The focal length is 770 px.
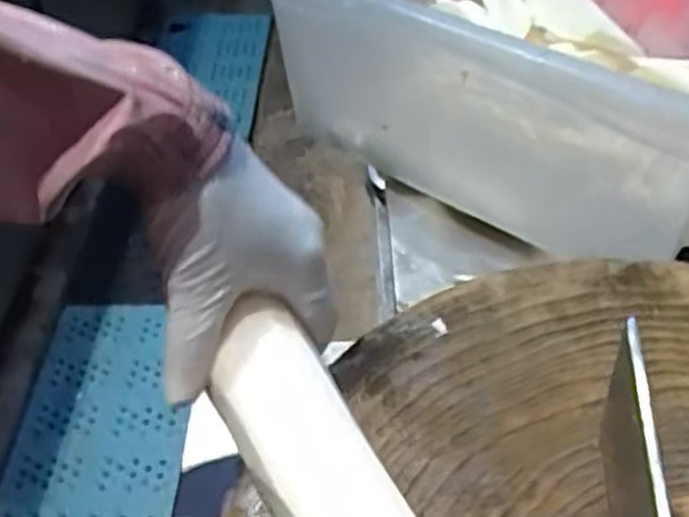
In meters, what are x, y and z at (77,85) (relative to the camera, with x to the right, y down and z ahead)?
(-0.105, -0.068, 0.304)

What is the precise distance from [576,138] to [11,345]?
1.307 m

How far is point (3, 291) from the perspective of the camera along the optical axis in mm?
1523

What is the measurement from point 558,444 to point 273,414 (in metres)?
0.137

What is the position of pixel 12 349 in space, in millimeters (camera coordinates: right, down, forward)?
(-621, 168, 1484)

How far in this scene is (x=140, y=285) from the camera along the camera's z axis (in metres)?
1.675

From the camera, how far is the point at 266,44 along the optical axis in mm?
2119

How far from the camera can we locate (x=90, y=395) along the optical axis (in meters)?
1.412

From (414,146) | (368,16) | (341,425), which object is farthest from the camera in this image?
(414,146)

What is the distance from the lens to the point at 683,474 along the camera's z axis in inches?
14.09

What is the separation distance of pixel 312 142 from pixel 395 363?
1523 millimetres

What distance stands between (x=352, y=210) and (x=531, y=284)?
1.208 m

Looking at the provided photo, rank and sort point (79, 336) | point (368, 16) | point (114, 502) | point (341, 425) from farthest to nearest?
point (79, 336) → point (114, 502) → point (368, 16) → point (341, 425)

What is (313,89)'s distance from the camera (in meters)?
0.586

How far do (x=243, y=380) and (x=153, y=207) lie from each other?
3.45 inches

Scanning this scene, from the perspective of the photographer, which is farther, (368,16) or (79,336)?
(79,336)

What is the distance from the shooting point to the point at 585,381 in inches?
15.44

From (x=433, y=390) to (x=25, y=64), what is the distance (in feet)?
0.782

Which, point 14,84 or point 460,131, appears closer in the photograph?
point 14,84

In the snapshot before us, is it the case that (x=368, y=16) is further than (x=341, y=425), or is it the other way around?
(x=368, y=16)

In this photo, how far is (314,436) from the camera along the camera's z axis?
1.128 ft

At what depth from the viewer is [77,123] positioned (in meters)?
0.323

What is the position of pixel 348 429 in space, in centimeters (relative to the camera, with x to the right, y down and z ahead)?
(0.2, 7.4, 34.4)
